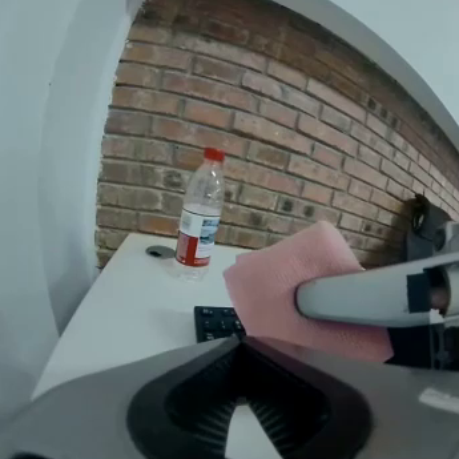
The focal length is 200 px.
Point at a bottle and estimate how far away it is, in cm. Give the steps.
Location: (205, 193)
Edges: (188, 280), (214, 149)
Span in pixels = √((214 - 188)² + (280 - 149)²) = 134 px
True span ≈ 22.1 cm
Distance from the camera = focal length × true span / span in pixels = 200 × 22.1 / 134 = 33.0 cm
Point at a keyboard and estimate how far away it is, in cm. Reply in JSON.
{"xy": [213, 321], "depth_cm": 23.6}
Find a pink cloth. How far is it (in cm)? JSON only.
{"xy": [264, 278], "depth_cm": 14.2}
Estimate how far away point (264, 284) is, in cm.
14.1
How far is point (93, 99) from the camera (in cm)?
32.5
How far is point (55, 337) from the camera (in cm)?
32.5
